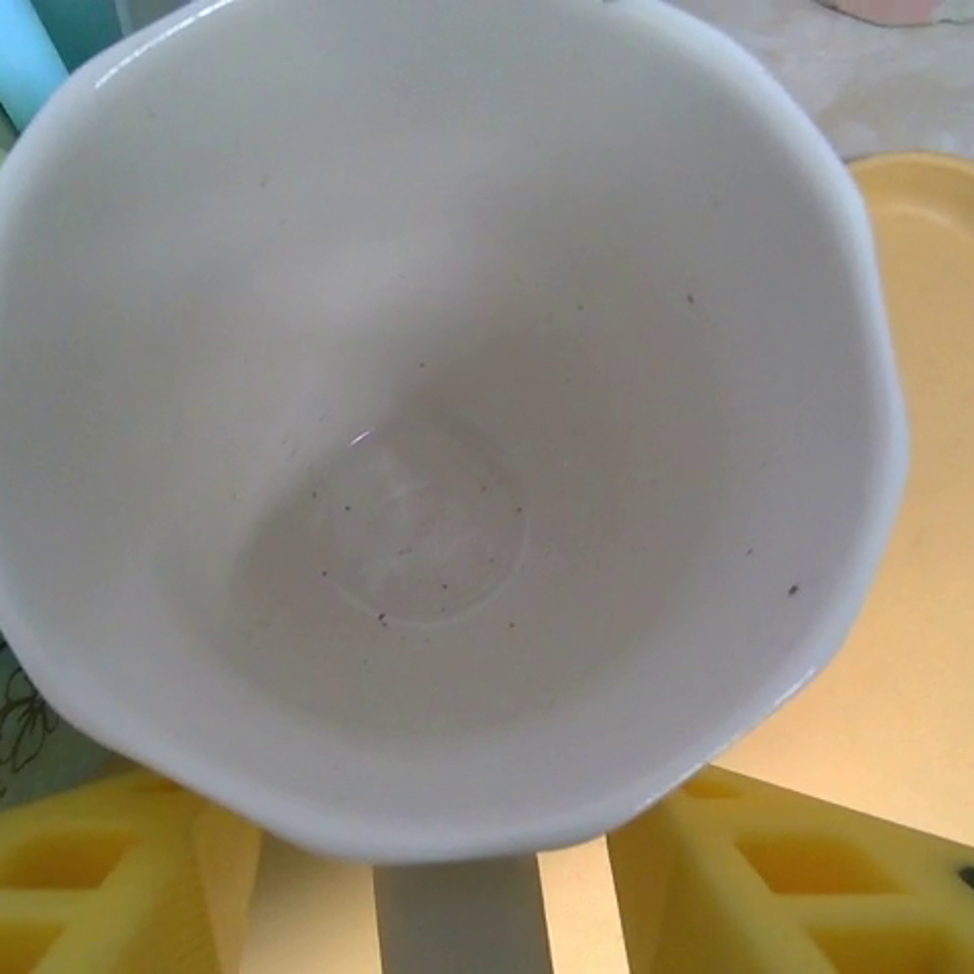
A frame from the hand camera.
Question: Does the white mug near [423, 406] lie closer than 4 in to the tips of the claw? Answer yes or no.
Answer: yes

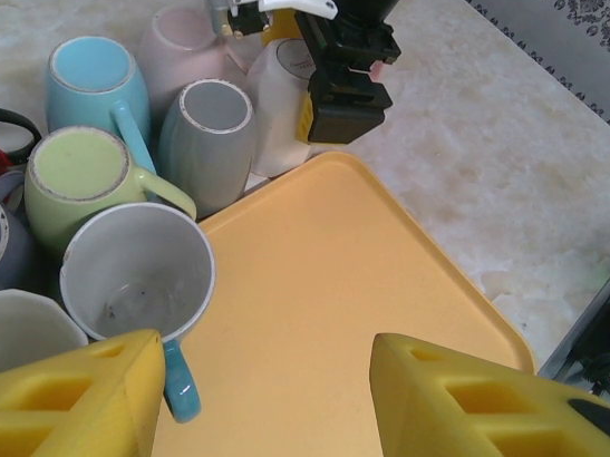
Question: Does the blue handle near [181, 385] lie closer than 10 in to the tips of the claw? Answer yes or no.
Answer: yes

